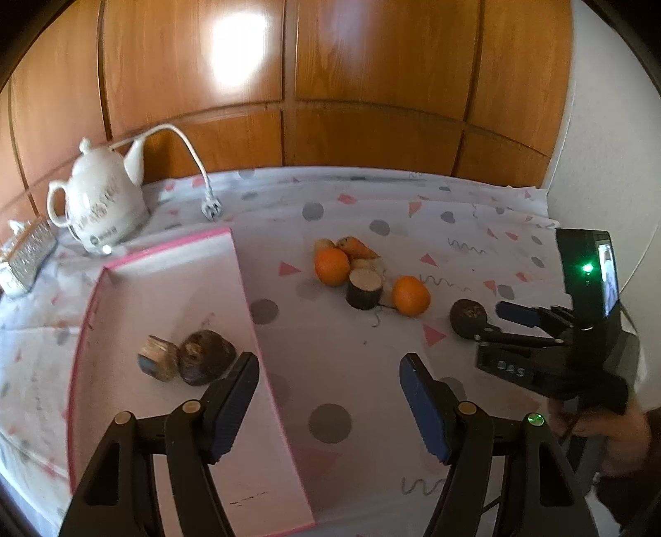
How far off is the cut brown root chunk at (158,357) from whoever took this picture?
About 158 mm
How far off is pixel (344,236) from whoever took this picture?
About 334 mm
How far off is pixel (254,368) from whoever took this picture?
About 110 mm
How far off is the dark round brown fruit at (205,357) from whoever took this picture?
About 165 mm
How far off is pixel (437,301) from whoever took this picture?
About 262 mm
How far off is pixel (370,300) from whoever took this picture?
About 239 mm
